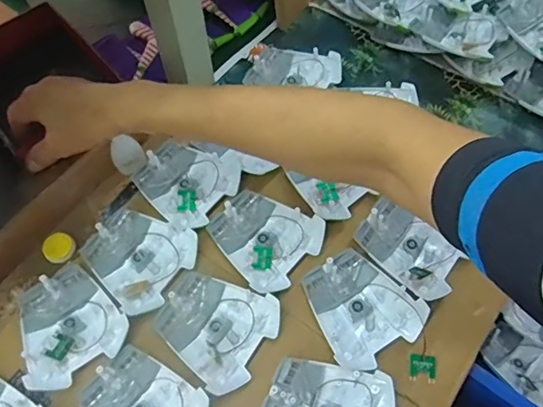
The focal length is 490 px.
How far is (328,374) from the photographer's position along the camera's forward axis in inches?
17.88

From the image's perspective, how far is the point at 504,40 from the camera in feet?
1.964

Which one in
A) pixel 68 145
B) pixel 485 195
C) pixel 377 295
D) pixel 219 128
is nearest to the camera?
pixel 485 195

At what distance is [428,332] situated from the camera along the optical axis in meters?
0.473

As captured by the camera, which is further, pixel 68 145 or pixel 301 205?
pixel 301 205

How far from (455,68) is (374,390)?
417 mm

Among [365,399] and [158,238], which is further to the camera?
[158,238]

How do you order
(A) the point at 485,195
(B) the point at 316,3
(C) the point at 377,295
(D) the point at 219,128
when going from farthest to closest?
(B) the point at 316,3 > (C) the point at 377,295 > (D) the point at 219,128 > (A) the point at 485,195

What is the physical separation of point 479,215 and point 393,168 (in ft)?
0.262

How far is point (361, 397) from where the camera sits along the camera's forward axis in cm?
44.3

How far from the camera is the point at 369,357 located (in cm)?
45.6

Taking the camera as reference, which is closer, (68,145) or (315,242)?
(68,145)

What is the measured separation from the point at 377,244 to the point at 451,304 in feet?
0.305

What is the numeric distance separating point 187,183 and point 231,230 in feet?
0.261

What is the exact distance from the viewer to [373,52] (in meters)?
0.650

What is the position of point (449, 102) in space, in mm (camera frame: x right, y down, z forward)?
(225, -128, 613)

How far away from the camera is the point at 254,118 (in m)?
0.388

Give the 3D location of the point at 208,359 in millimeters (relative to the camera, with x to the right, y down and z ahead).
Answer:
(-59, 147, 456)

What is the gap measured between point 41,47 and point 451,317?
548 mm

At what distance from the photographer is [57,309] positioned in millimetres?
486

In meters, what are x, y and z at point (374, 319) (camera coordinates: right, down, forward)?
(0.101, 0.114, 0.476)

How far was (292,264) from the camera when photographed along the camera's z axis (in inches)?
19.70

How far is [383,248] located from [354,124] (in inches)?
7.90
